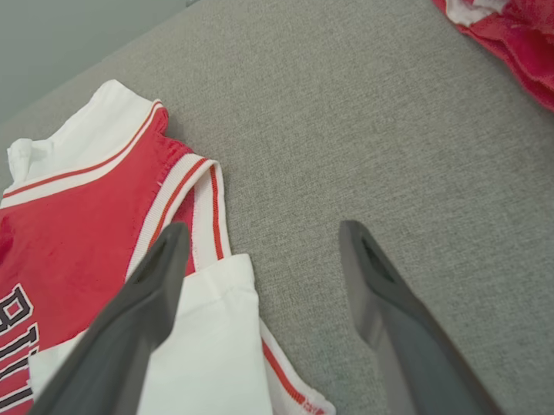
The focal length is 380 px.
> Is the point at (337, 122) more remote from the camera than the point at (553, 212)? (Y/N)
Y
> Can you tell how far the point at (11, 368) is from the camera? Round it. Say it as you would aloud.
Twenty-two centimetres
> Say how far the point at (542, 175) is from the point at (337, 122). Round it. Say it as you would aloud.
Ten centimetres
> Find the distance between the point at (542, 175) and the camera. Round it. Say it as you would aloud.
Sixteen centimetres
